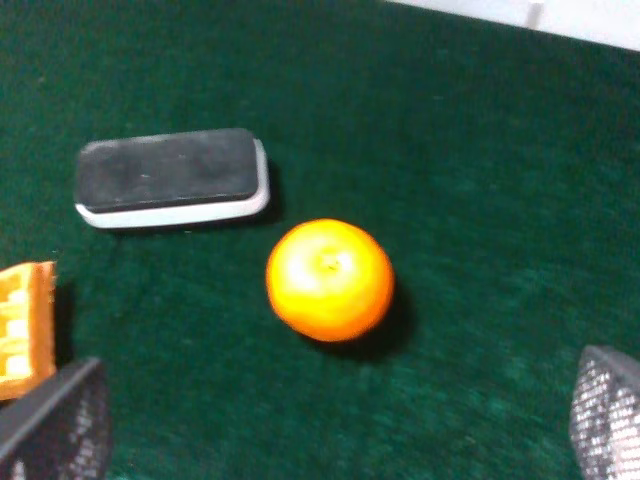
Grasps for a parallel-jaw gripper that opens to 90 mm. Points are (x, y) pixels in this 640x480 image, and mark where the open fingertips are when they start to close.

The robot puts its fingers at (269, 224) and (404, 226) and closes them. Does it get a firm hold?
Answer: No

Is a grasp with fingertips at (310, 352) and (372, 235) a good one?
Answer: Yes

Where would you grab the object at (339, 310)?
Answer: [[260, 288], [402, 284]]

